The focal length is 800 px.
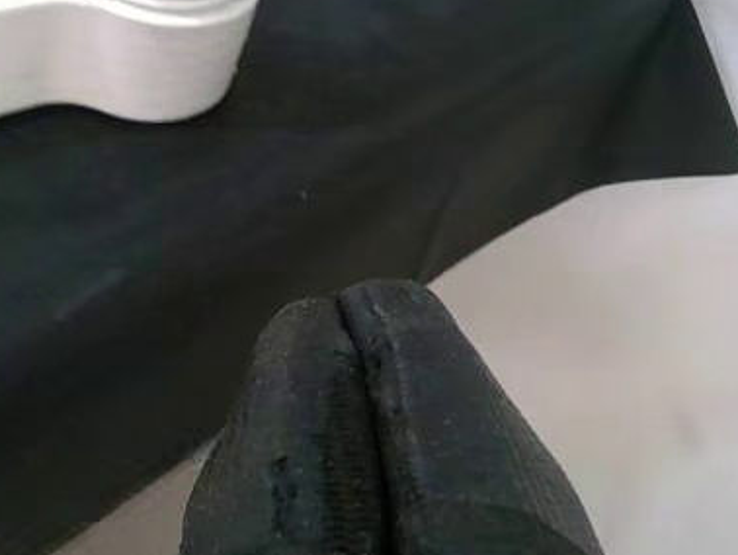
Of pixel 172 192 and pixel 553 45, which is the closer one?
pixel 172 192

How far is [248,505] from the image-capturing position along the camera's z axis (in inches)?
2.44

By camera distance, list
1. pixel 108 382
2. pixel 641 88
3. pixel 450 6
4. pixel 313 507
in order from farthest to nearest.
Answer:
pixel 641 88
pixel 450 6
pixel 108 382
pixel 313 507

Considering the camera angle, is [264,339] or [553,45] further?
[553,45]

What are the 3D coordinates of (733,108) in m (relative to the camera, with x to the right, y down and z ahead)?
(0.187, -0.088, 0.425)

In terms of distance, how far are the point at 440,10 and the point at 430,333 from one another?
0.849ft

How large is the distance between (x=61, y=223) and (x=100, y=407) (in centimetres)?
5.3

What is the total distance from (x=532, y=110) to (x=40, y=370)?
0.22m

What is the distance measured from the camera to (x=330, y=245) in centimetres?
26.6

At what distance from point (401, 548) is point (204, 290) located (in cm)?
17.4

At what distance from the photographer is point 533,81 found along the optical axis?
32.1cm

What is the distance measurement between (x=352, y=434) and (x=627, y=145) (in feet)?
1.27

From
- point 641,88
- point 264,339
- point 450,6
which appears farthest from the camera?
point 641,88

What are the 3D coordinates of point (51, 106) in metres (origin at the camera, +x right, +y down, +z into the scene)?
(-0.096, -0.052, 0.230)

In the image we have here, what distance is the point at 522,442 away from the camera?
0.233ft

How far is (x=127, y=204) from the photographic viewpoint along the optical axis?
217 mm

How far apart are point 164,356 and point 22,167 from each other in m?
0.07

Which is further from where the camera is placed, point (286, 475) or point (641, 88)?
point (641, 88)

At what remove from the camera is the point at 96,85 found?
22.2 centimetres

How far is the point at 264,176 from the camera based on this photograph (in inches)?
9.53

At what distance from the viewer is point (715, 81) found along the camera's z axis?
41.4cm

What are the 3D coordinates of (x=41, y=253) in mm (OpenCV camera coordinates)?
(-85, -6, 199)

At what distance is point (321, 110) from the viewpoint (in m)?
0.26
